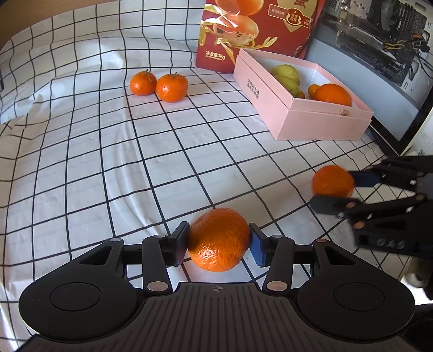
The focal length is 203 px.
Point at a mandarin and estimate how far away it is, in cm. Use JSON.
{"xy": [218, 240], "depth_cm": 11.9}
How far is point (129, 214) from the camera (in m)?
0.17
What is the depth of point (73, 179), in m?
0.18
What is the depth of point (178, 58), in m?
0.35
